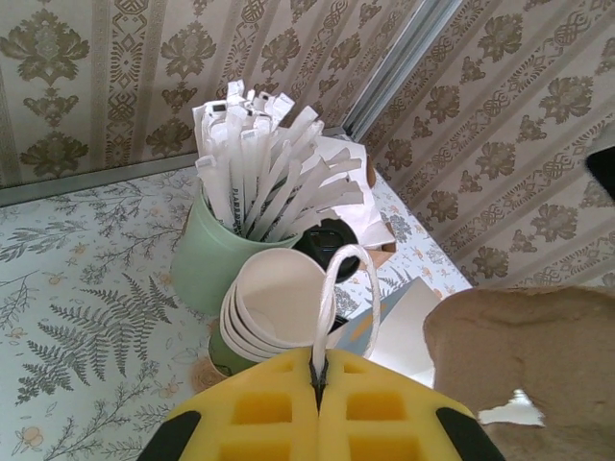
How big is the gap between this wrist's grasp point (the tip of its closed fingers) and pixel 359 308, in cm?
45.3

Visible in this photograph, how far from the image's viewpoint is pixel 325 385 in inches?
2.83

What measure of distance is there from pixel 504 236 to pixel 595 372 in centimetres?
62.0

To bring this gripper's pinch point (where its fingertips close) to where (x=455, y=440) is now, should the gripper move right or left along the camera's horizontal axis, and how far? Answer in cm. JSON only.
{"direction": "right", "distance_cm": 2.0}

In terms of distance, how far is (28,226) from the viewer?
1.302 ft

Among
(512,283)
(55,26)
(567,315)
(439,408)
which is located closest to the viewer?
(439,408)

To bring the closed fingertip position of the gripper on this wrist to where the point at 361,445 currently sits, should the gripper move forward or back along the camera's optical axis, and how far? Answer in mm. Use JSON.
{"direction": "back", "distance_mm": 36}

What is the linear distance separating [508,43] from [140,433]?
714 mm

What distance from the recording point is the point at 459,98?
26.10 inches

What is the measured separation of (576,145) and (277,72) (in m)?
0.463

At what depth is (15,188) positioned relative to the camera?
0.421 meters

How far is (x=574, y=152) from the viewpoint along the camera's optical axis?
56.6cm

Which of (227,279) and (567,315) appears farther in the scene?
(227,279)

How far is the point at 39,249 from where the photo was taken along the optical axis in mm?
389

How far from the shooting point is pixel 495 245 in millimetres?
697

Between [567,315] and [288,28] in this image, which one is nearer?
[567,315]

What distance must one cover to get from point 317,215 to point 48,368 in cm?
28.1

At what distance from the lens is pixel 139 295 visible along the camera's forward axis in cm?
40.9

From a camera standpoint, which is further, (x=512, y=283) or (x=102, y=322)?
(x=512, y=283)

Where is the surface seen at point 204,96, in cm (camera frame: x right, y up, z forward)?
(-14.3, 18.1, 50.1)

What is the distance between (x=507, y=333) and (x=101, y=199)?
45.8 centimetres

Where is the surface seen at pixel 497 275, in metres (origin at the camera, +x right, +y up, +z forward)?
(0.357, -0.084, 0.712)

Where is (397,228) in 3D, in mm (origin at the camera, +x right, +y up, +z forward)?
(156, 5, 677)

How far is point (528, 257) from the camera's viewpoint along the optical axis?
0.661 m

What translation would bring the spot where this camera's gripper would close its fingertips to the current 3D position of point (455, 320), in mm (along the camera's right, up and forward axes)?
(61, -5, 70)

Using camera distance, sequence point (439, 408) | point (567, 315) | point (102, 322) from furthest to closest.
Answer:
point (102, 322) > point (567, 315) > point (439, 408)

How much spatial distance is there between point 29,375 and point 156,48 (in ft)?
1.123
